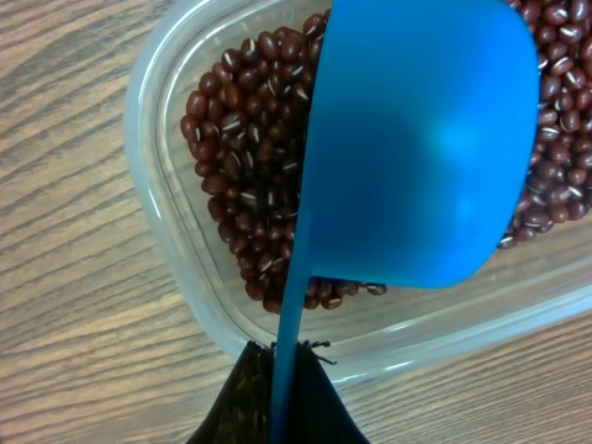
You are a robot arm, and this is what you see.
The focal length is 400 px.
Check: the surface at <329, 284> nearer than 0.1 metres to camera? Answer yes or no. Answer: no
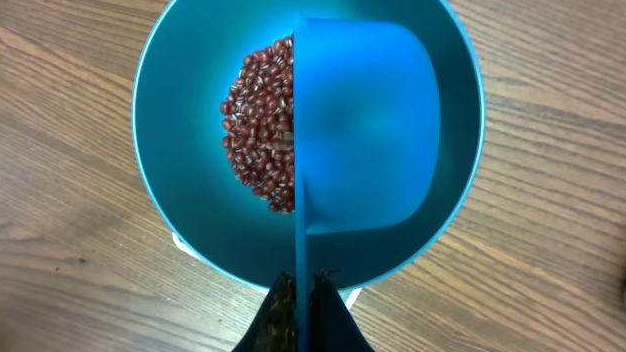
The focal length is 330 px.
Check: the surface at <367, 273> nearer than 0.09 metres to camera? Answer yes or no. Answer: no
